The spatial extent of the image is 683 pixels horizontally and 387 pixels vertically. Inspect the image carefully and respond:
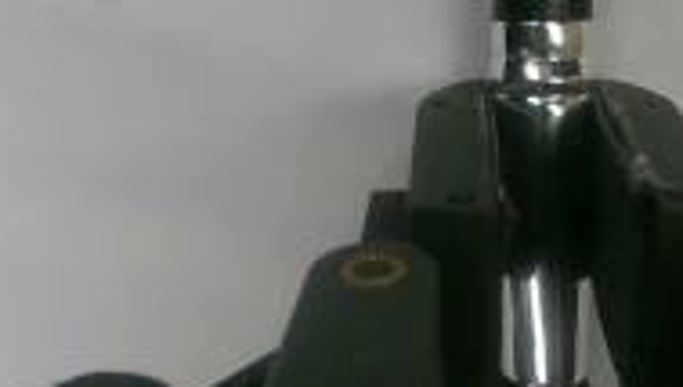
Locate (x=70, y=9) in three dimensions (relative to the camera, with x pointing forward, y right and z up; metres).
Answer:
(0.112, -0.035, 0.025)

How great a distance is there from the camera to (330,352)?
0.210 feet

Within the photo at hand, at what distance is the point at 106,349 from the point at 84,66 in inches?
1.66

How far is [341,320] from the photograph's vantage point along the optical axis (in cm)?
6.8

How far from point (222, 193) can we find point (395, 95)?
1.12 inches

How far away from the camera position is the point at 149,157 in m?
0.12

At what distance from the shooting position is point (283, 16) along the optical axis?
107 millimetres

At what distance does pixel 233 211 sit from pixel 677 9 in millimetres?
67

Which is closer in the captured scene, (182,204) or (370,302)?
(370,302)

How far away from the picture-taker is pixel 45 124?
117 millimetres

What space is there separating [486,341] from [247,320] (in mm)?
52

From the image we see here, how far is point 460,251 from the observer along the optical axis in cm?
7.4

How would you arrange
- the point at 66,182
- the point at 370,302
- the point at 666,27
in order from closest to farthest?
the point at 370,302 → the point at 666,27 → the point at 66,182

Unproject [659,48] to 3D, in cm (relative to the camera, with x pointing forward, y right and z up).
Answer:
(9.8, 4.2, 1.9)

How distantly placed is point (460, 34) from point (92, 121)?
0.05 metres

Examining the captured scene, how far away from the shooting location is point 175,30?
11.0 cm

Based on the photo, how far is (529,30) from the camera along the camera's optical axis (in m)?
0.08

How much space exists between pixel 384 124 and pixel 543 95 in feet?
0.10

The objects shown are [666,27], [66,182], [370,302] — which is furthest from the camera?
[66,182]

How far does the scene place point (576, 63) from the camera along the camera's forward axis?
0.271 feet

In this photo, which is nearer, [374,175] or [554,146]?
[554,146]

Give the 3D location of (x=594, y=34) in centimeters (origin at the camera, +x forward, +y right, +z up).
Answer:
(9.9, 3.3, 2.1)

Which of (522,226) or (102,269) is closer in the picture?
(522,226)
